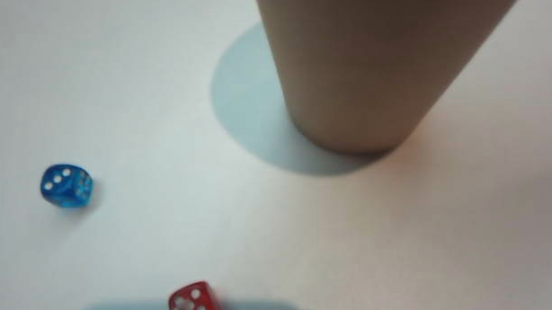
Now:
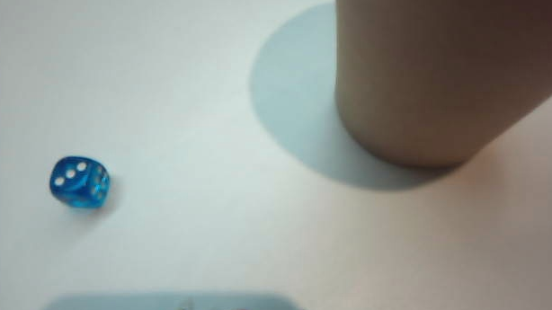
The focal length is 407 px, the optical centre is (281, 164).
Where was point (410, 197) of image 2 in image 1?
[350, 180]
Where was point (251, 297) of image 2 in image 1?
[216, 273]
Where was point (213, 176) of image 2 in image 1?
[181, 173]
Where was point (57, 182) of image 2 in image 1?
[46, 187]
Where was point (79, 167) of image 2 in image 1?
[64, 173]
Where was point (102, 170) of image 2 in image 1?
[85, 174]
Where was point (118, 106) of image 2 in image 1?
[97, 118]
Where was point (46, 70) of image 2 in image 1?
[33, 91]
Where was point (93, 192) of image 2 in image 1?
[78, 193]
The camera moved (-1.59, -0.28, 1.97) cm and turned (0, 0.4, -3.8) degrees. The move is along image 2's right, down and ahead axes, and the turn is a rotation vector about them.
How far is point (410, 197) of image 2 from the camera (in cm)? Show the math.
In image 1: (350, 180)
Lens distortion: small
Without the rotation = (350, 180) rotated by (0, -0.4, 3.8) degrees = (346, 184)
Parallax in x = 346 − 410 = -64 px
Pixels from centre = 346 − 281 = 65 px
Depth = (focal length × move right − pixels from centre × move ahead) ÷ parallax = (407 × (-1.59) − 65 × 1.97) ÷ (-64) = (-647.13 − 128.05) ÷ (-64) = -775.18 ÷ (-64) = 12.1 cm
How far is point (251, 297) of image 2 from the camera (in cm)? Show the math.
In image 1: (216, 273)
Lens distortion: small
Without the rotation = (216, 273) rotated by (0, -0.4, 3.8) degrees = (206, 268)
Parallax in x = 206 − 251 = -45 px
Pixels from centre = 206 − 281 = -75 px
Depth = (focal length × move right − pixels from centre × move ahead) ÷ parallax = (407 × (-1.59) − (-75) × 1.97) ÷ (-45) = (-647.13 − (-147.75)) ÷ (-45) = -499.38 ÷ (-45) = 11.1 cm
